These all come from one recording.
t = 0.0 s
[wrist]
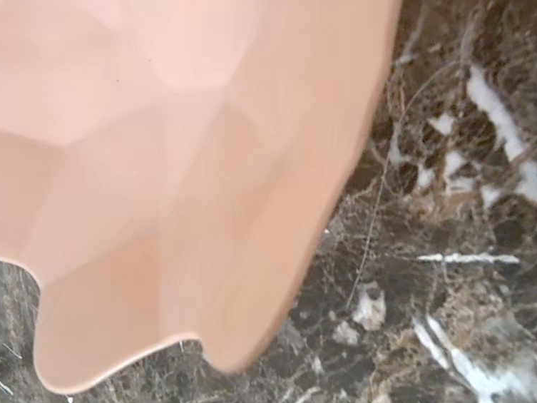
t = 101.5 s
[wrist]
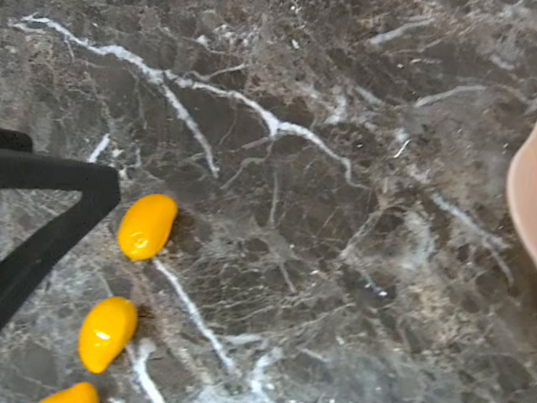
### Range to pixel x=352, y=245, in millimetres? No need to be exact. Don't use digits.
Two hundred sixty-six millimetres.

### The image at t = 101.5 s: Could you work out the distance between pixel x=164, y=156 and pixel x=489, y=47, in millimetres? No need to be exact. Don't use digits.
Two hundred fourteen millimetres.

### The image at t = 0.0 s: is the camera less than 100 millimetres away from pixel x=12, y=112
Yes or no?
No.

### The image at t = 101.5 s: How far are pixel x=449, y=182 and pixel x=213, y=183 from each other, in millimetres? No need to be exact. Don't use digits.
One hundred forty-four millimetres.

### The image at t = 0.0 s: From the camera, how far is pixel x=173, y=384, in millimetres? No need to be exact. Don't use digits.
Two hundred forty-eight millimetres.

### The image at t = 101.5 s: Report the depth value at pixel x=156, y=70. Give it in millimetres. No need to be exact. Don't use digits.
Three hundred fifty-four millimetres.

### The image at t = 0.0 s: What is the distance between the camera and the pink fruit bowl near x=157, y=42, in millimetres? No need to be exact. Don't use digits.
Two hundred ten millimetres.

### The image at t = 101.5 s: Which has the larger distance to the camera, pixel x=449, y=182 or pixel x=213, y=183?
Pixel x=213, y=183.

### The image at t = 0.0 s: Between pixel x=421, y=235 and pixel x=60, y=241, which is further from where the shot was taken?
Pixel x=60, y=241.

